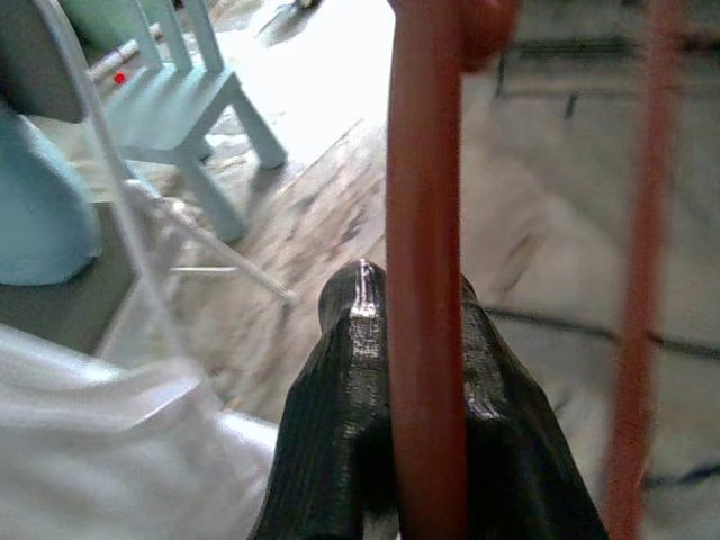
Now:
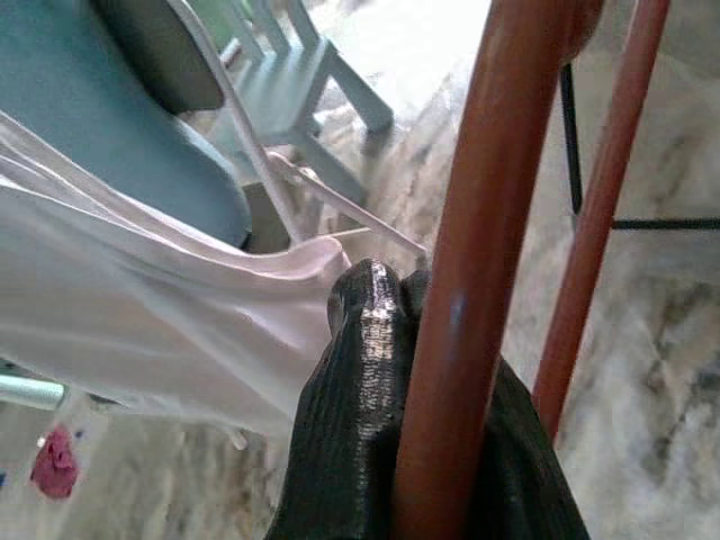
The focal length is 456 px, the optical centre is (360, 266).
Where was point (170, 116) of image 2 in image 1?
[15, 115]
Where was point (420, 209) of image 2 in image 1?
[295, 256]
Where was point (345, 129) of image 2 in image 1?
[237, 159]
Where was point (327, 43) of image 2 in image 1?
[231, 73]
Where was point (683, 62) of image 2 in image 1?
[538, 175]
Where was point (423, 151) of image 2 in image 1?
[310, 199]
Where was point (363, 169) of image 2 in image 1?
[248, 203]
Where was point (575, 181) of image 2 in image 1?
hidden
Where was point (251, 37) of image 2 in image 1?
[152, 43]
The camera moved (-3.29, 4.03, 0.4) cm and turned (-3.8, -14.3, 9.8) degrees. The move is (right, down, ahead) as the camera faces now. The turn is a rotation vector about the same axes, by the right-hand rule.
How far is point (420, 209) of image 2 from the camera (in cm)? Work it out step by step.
Same point in image 1: (295, 256)
Lens distortion: small
With the camera's turn undone = (295, 256) rotated by (3.8, 14.3, -9.8) degrees = (406, 227)
Parallax in y = 227 - 209 = 18 px
Pixels from centre = 227 - 266 = -39 px
Depth = (focal length * move down - pixels from centre * move ahead) / parallax = (456 * 4.03 - (-39) * 0.4) / 18 = (1837.68 - (-15.6)) / 18 = 1853.28 / 18 = 103.0 cm
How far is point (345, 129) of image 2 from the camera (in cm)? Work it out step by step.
Same point in image 1: (237, 159)
Lens distortion: small
With the camera's turn undone = (237, 159) rotated by (3.8, 14.3, -9.8) degrees = (334, 144)
Parallax in y = 144 - 129 = 15 px
Pixels from centre = 144 - 266 = -122 px
Depth = (focal length * move down - pixels from centre * move ahead) / parallax = (456 * 4.03 - (-122) * 0.4) / 15 = (1837.68 - (-48.8)) / 15 = 1886.48 / 15 = 125.8 cm
